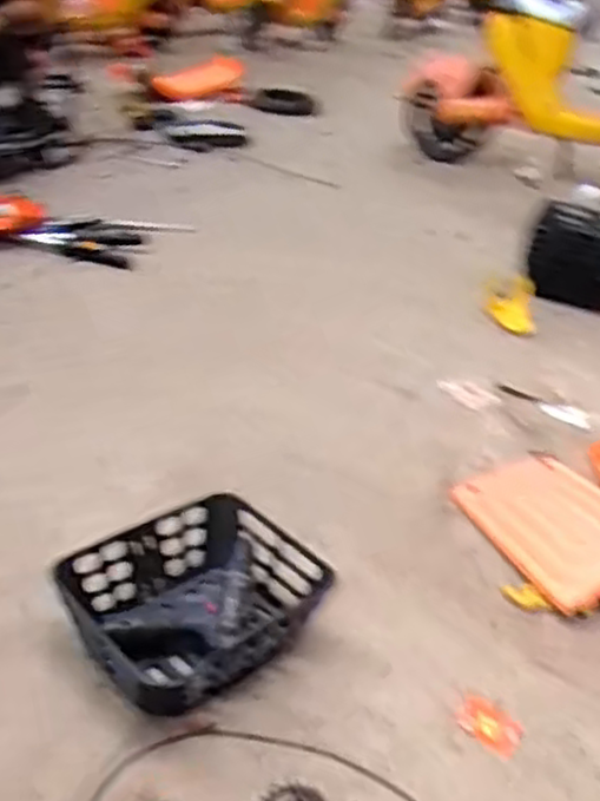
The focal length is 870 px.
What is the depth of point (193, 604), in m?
1.139
